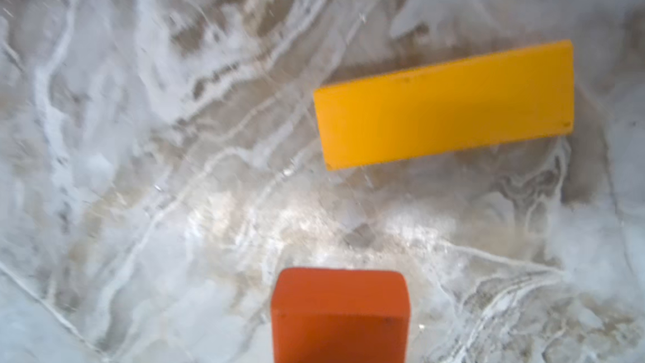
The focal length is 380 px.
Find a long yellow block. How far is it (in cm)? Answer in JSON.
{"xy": [478, 101], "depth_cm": 13.3}
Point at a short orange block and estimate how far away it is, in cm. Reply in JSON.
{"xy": [341, 314], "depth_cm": 7.7}
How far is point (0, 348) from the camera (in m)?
0.205
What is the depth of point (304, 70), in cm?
15.0
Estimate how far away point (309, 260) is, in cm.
17.2
